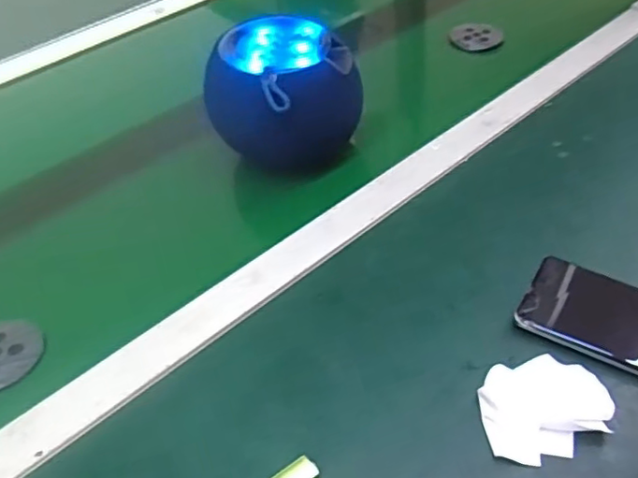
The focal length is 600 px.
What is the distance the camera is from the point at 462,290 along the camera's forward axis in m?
0.452

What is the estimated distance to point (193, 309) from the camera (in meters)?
0.476

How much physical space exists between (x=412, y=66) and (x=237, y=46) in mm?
642

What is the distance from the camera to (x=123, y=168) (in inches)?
24.74

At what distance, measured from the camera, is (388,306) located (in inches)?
17.59

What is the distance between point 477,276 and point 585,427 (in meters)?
0.147

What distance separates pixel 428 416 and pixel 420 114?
88.6 cm

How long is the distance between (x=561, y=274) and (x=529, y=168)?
0.477 ft

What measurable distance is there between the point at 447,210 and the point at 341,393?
19.6cm

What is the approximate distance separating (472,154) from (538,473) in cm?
32.0

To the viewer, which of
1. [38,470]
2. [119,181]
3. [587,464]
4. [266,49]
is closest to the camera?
[587,464]

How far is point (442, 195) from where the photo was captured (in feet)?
1.736

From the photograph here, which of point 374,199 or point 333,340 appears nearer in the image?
point 333,340

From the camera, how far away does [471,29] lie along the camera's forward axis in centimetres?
73.2

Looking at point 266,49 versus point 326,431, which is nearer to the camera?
point 326,431

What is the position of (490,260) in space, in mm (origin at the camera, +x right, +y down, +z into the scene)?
(138, 17, 468)

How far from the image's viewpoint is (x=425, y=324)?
0.431 metres

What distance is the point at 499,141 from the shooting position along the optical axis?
583 mm

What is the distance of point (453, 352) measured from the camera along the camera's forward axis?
414 mm

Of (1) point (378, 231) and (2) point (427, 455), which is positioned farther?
(1) point (378, 231)

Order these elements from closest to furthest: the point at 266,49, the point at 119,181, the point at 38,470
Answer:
the point at 38,470, the point at 266,49, the point at 119,181

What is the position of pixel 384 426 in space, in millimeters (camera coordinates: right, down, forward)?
(42, 121, 376)

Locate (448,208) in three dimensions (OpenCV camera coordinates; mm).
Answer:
(113, -25, 516)
